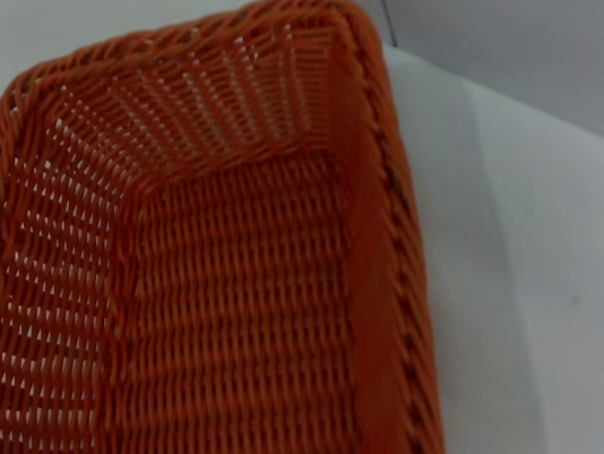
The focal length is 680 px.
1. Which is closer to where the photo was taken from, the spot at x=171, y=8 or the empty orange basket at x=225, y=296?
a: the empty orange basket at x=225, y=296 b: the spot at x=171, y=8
a: the empty orange basket at x=225, y=296
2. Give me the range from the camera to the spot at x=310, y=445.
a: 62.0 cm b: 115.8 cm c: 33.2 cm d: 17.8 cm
c: 33.2 cm
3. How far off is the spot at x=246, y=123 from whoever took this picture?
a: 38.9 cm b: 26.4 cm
a: 38.9 cm
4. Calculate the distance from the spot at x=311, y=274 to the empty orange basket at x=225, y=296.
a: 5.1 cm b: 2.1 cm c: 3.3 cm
a: 5.1 cm
